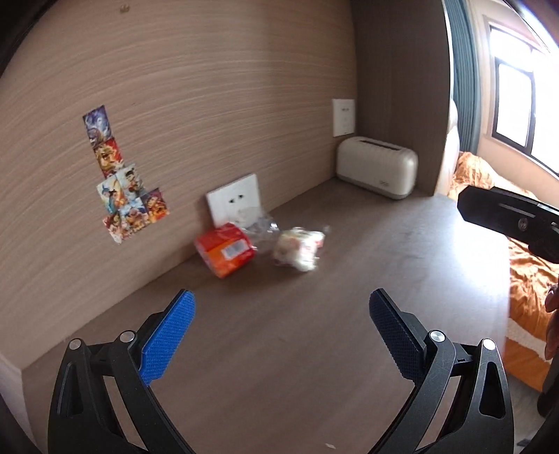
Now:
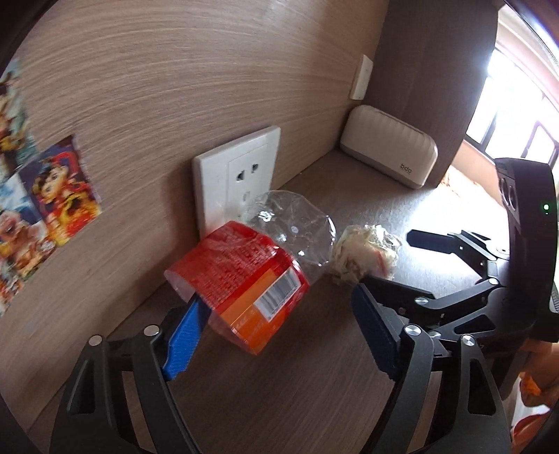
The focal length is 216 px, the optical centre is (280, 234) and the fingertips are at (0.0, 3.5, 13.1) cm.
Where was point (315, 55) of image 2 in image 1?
[275, 123]
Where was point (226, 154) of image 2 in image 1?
[220, 191]
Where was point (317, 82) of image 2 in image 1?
[286, 137]
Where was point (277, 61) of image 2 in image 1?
[244, 140]
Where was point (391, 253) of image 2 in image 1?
[303, 240]
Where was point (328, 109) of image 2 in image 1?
[308, 151]
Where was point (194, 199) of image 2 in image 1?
[210, 212]
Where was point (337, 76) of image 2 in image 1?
[308, 126]
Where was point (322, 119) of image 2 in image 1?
[302, 159]
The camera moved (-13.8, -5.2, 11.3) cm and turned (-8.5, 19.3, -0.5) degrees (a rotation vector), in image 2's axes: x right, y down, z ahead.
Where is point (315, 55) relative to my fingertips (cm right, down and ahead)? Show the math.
Same point in image 1: (275, 123)
Lens distortion: too large to triangulate
Estimated depth ≈ 14.3 cm
Right of the camera ≈ 3.2 cm
Down from the camera ≈ -16.2 cm
Offset = (right, down, depth) - fingertips = (3.2, -16.2, 14.3) - (0.0, 3.5, 13.1) = (3.2, -19.7, 1.2) cm
Between the fingers? no
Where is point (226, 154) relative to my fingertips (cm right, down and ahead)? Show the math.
Same point in image 1: (220, 191)
Lens distortion: small
With the camera's turn undone = (220, 191) rotated by (8.5, -19.3, 0.5) degrees = (125, 144)
Parallax in x = 125 - 226 = -101 px
Pixels from centre = 125 - 280 = -155 px
Depth = (focal length × move right - pixels from centre × move ahead) / parallax = (216 × (-13.8) - (-155) × 11.3) / (-101) = (-2980.8 - (-1751.5)) / (-101) = -1229.3 / (-101) = 12.2 cm
Right of the camera ≈ -3.3 cm
Down from the camera ≈ -4.9 cm
Offset = (right, down, depth) - fingertips = (-3.3, -4.9, 12.2) - (0.0, 3.5, 13.1) = (-3.3, -8.4, -0.9) cm
Between the fingers? no
